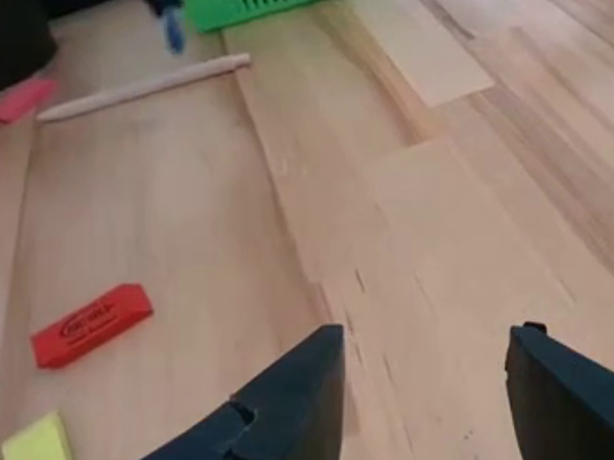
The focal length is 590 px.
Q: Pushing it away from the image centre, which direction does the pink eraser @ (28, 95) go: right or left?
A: Left.
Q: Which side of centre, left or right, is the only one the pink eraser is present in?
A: Left.
